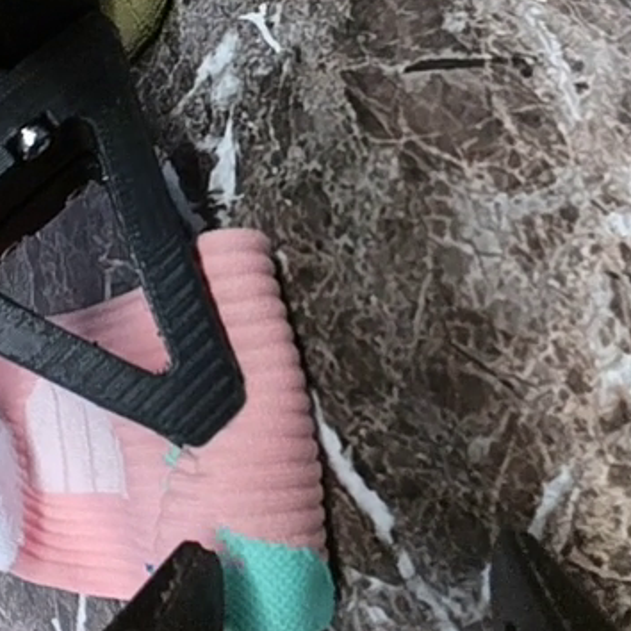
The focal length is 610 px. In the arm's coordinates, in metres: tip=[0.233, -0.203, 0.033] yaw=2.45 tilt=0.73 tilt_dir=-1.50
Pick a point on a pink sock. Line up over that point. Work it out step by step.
Pink sock: at (111, 499)
Where the gripper would land: (421, 522)
Offset right in the picture ~ -0.088 m
Offset up in the picture ~ -0.010 m, after correcting for the viewing angle (in raw pixels, the point is above the landing spot)
Picture right, in the arm's axes = (cos(yaw), sin(yaw)) = (cos(2.45), sin(2.45)) = (-0.770, 0.638)
Picture up, in the arm's axes = (-sin(yaw), cos(yaw)) = (-0.638, -0.770)
Move = offset right * picture right + offset up * picture up = -0.088 * (-0.770, 0.638) + (-0.010) * (-0.638, -0.770) = (0.074, -0.048) m
Goal = tip + move = (0.233, -0.203) + (0.074, -0.048) = (0.307, -0.251) m
Length of the move = sqrt(0.074**2 + (-0.048)**2) = 0.088 m
Lined up to begin with (within 0.02 m)? 0.088 >= 0.02, so no
